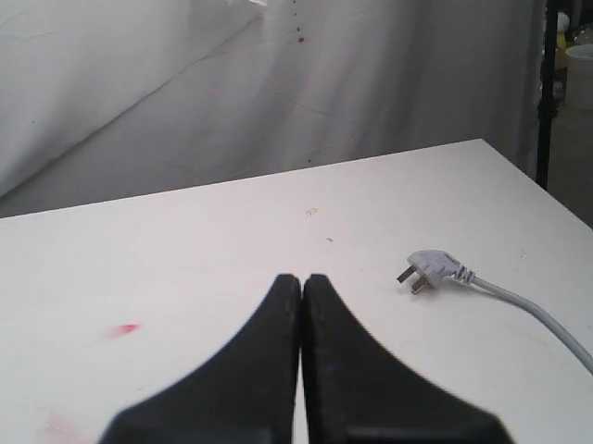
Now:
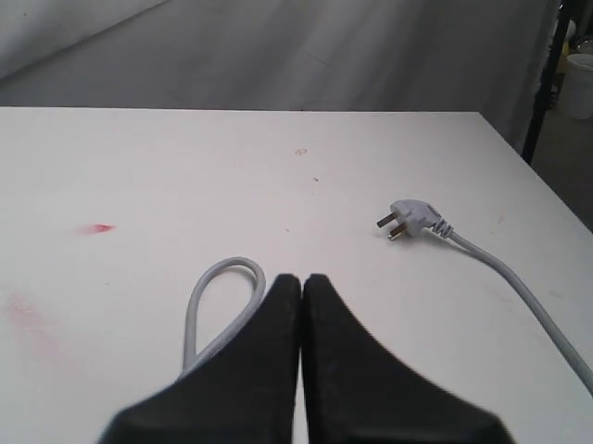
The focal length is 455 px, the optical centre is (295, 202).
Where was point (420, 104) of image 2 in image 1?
[423, 134]
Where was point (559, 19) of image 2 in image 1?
[545, 30]
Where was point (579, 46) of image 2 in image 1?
[576, 38]
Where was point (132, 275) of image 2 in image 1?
[162, 375]
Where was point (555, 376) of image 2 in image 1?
out of view
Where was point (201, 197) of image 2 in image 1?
[220, 278]
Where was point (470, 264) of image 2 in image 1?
[498, 308]
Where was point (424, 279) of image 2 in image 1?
[454, 333]
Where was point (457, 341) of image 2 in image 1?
[498, 400]
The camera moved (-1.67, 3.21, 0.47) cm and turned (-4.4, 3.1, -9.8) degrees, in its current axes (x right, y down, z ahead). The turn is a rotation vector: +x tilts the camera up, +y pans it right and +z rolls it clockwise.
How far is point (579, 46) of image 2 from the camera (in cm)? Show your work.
In image 1: (576, 38)
Lens distortion: small
Corrected for the turn = (576, 38) rotated by (4.4, -3.1, 9.8) degrees = (576, 52)
Shift in y = 52 - 46 = 6 px, too small to triangulate
Estimated depth ≈ 243.5 cm
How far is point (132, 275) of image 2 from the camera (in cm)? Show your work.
In image 1: (162, 375)
Lens distortion: small
Corrected for the turn = (162, 375) rotated by (4.4, -3.1, 9.8) degrees = (114, 312)
Shift in y = 312 - 275 = 37 px
Pixels from centre = 312 - 202 = 110 px
Depth = (focal length · move down - pixels from centre · move ahead) / shift = (455 · 3.21 - 110 · 0.47) / 37 = (1460.55 - 51.7) / 37 = 1408.85 / 37 = 38.1 cm
